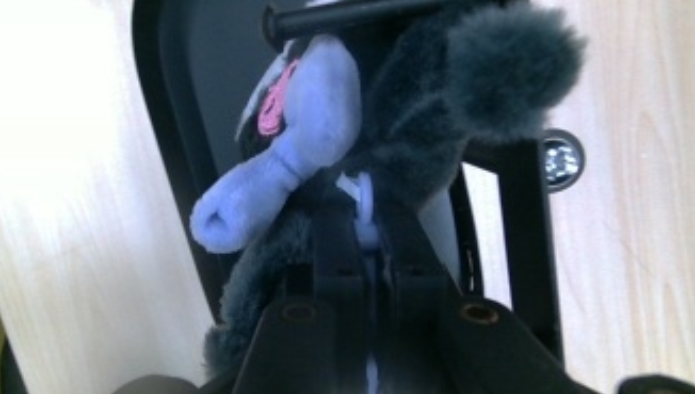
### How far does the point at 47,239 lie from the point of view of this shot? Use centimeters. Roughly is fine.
It's 29 cm away.

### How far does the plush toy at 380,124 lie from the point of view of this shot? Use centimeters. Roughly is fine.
It's 11 cm away.

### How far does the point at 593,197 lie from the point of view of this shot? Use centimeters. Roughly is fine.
It's 27 cm away.

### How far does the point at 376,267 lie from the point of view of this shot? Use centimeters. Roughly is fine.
It's 9 cm away.

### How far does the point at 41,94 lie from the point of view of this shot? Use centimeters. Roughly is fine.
It's 27 cm away.

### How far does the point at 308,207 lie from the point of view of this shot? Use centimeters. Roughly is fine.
It's 11 cm away.

